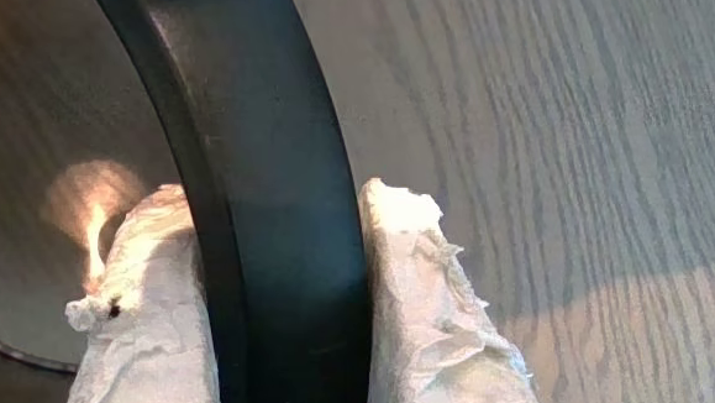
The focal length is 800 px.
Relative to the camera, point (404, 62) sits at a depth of 47 centimetres.
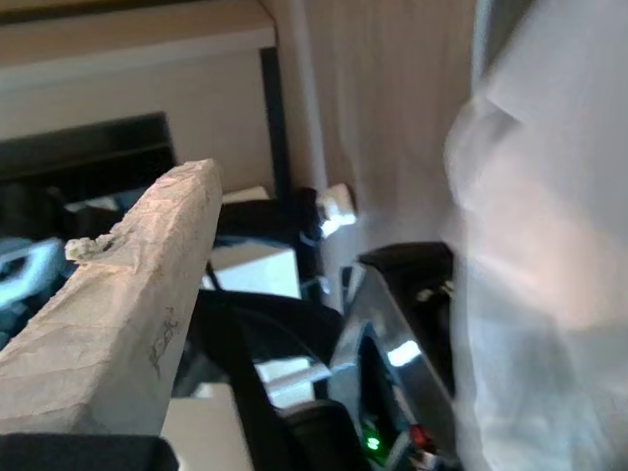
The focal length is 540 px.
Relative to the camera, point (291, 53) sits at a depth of 172 centimetres.
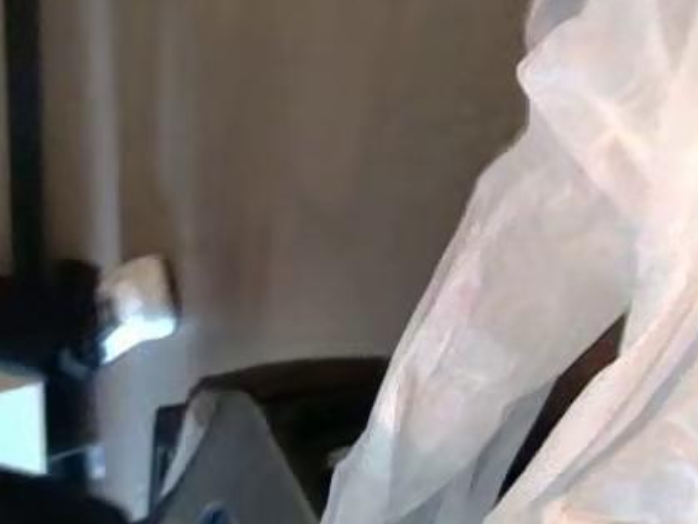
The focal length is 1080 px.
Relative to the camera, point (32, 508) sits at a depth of 136 centimetres.
